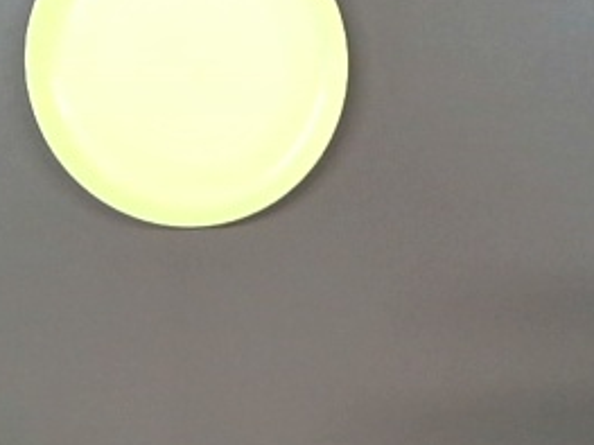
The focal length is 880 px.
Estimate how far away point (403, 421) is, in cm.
56.1
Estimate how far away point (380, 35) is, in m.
0.514
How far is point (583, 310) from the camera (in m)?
0.548
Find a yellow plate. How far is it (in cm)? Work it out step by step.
Position in the image: (190, 59)
Opposite edges: (23, 62), (348, 62)
Size in the image = 348 - 23 = 325 px
True size ≈ 18.8 cm
Distance from the camera = focal length × true size / size in the image = 880 × 18.8 / 325 = 50.9 cm
